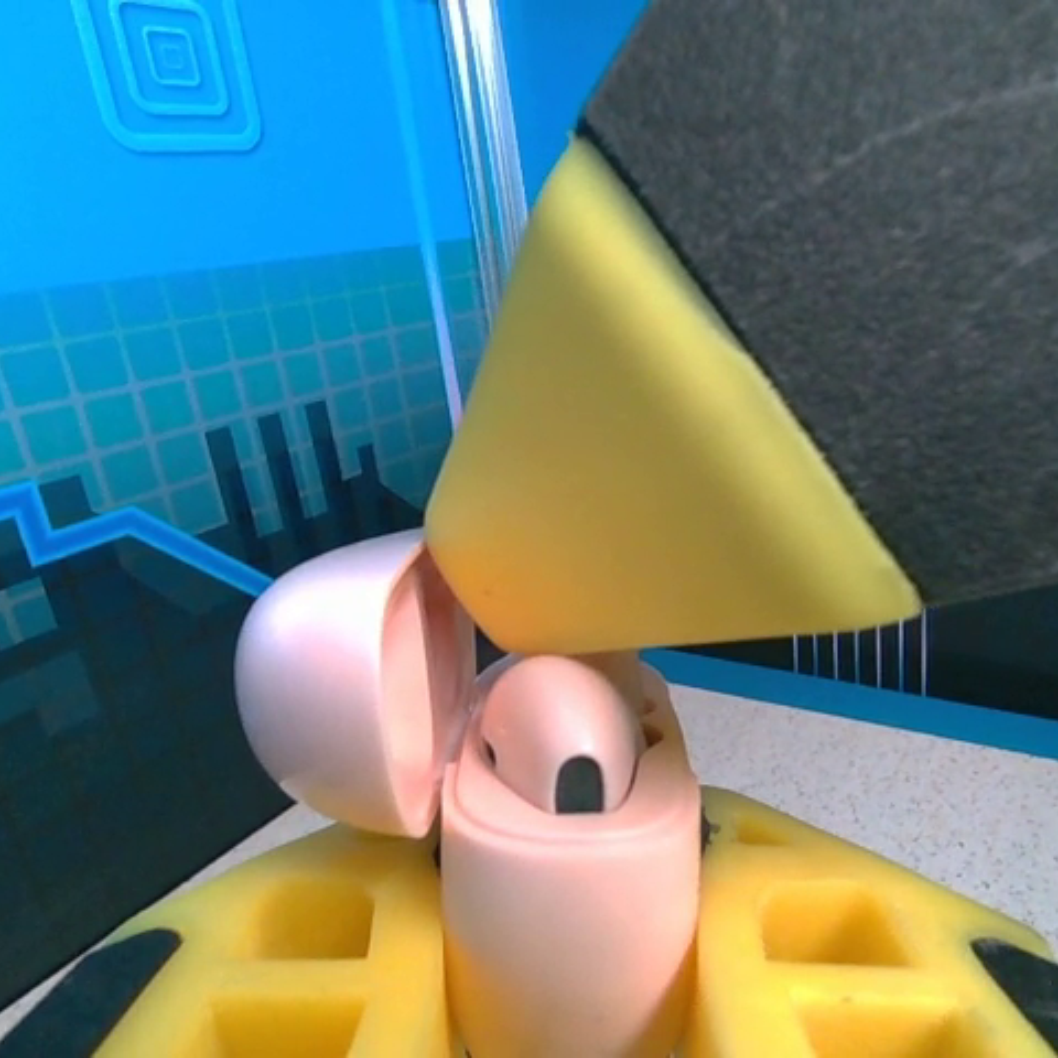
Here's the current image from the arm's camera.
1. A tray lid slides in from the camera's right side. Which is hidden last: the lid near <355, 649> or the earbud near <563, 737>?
the lid
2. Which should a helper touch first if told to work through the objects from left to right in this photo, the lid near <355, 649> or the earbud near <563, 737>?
the lid
